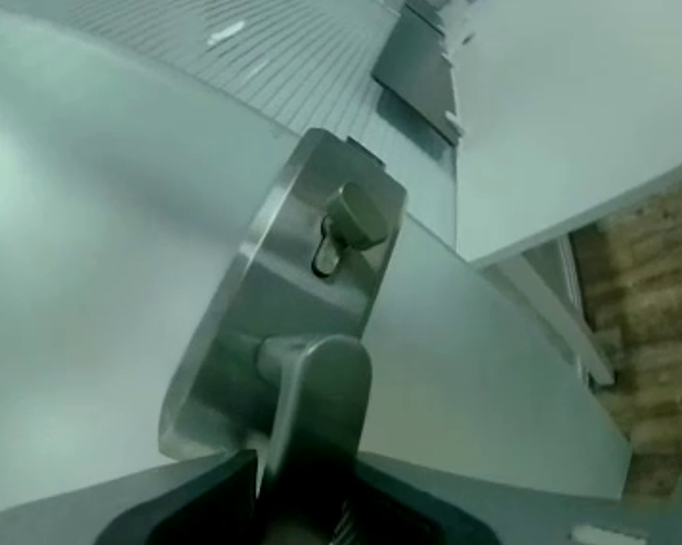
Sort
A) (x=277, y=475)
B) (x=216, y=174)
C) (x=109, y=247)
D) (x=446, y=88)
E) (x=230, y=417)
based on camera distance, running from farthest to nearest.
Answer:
(x=446, y=88)
(x=216, y=174)
(x=109, y=247)
(x=230, y=417)
(x=277, y=475)

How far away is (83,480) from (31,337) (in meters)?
0.123

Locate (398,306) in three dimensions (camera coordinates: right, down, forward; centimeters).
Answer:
(7.6, 4.4, 38.3)

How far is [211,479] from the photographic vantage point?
68 mm

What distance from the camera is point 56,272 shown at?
0.173 meters

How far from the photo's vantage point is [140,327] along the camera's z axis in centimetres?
20.1

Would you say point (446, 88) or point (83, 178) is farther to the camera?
point (446, 88)

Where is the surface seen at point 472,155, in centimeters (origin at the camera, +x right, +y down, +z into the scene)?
(25.9, -22.8, 54.8)

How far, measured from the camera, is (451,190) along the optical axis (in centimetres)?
58.9

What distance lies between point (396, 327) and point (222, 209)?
25.3cm

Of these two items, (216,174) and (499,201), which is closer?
(216,174)

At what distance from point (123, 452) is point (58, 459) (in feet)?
0.174

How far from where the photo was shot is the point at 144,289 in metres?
0.214

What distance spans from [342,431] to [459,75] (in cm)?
96.6

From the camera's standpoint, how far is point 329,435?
90mm

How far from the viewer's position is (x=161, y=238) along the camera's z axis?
0.792ft

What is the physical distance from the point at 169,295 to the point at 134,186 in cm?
12.2

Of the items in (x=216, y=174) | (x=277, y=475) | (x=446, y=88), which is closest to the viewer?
(x=277, y=475)

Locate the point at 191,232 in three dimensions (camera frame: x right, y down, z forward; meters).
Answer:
(-0.145, -0.043, 0.261)

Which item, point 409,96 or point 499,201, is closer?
point 499,201

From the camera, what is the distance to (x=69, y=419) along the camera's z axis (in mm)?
139

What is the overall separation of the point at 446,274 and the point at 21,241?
1.772ft

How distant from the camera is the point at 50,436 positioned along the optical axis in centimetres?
12.5
